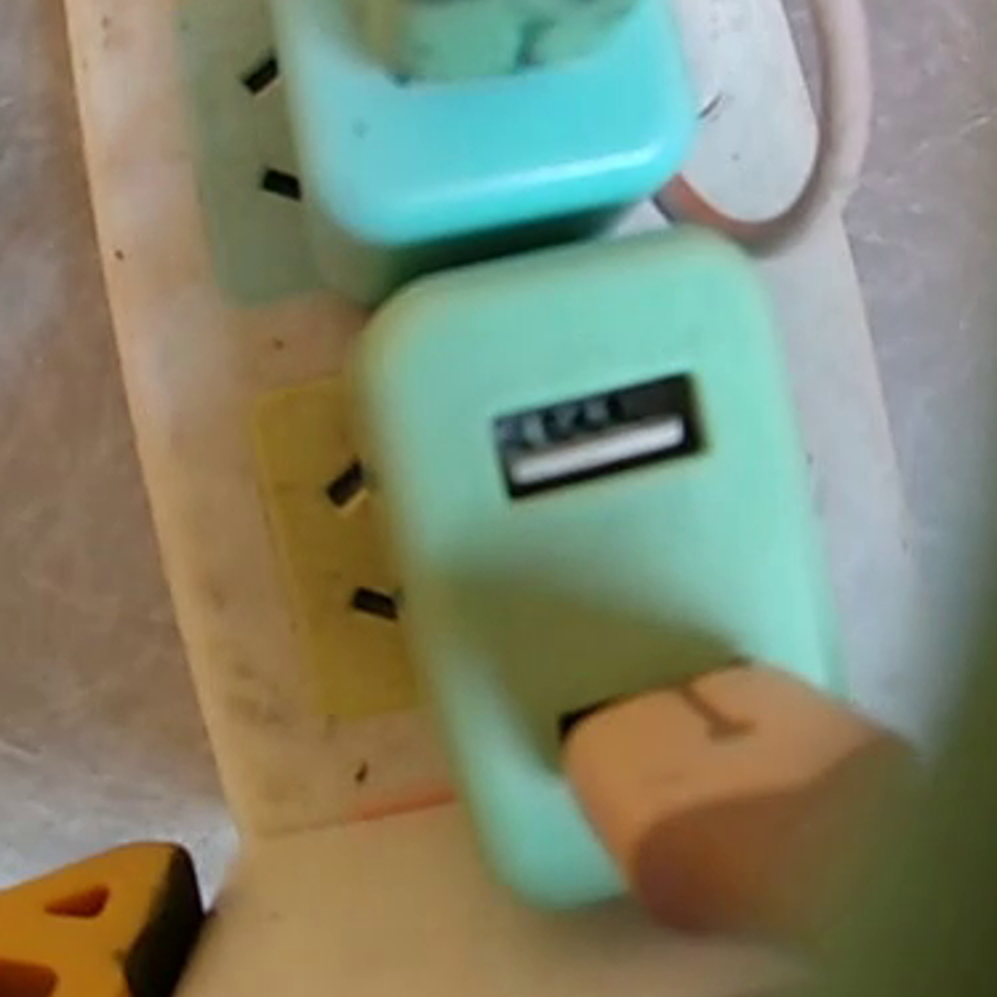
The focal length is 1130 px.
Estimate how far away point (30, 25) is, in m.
0.138
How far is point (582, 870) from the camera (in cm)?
6.3
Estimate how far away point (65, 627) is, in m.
0.132
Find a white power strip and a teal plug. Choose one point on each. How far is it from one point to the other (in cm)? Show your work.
White power strip: pixel (369, 950), depth ≈ 6.8 cm
Teal plug: pixel (577, 414), depth ≈ 6.4 cm
Difference in the image plane ≈ 4.0 cm
Depth difference = 6.8 - 6.4 = 0.4 cm
Distance = √(difference in the image plane² + depth difference²) = √(4.0² + 0.4²) = 4.0 cm
